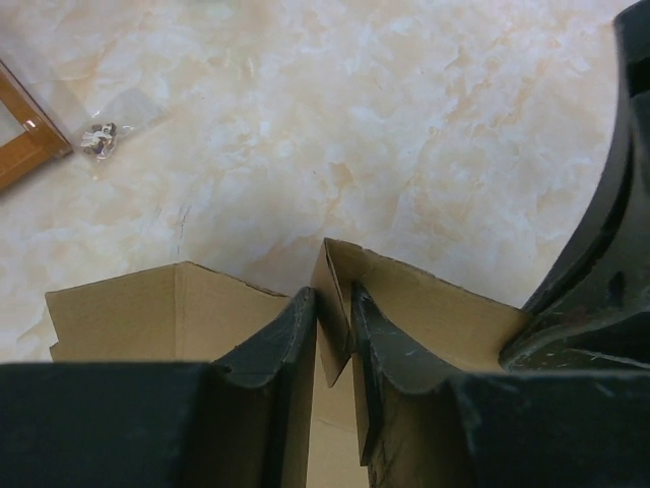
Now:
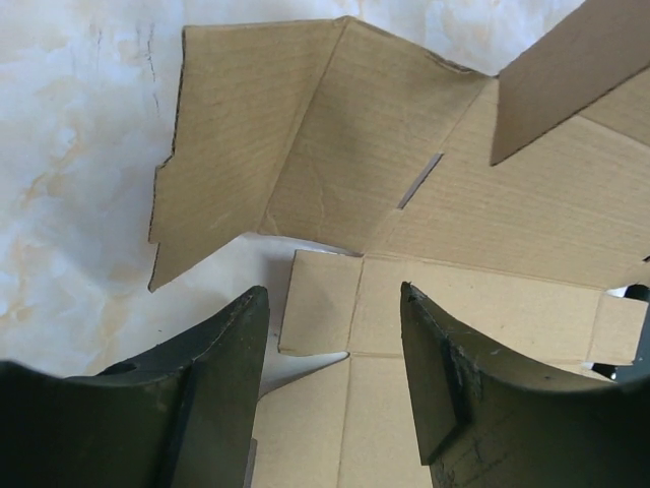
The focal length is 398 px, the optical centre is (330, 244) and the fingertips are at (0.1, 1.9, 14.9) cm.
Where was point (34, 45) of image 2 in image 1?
[125, 216]
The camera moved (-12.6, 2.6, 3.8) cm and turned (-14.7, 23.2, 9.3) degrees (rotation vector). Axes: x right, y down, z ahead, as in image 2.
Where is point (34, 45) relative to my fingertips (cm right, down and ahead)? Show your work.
In image 1: (125, 216)
Lens distortion: small
With the camera's turn undone = (125, 216) rotated by (14.7, -23.2, -9.3) degrees = (-188, 142)
Disparity in x = -188 - 34 = -222 px
Pixels from centre = -188 - 330 = -518 px
Depth = (focal length × move right - pixels from centre × move ahead) / disparity = (398 × (-12.6) - (-518) × 3.8) / (-222) = (-5014.8 - (-1968.4)) / (-222) = -3046.4 / (-222) = 13.7 cm
Right of the camera = (x - centre x) × depth / focal length = (34 - 330) × 13.7 / 398 = -10.2 cm
Down from the camera = (y - centre y) × depth / focal length = (45 - 244) × 13.7 / 398 = -6.8 cm
Offset = (right, down, depth) - fingertips = (-10.2, -6.8, 13.7) - (0.1, 1.9, 14.9) = (-10.3, -8.7, -1.2) cm
Between the fingers? no
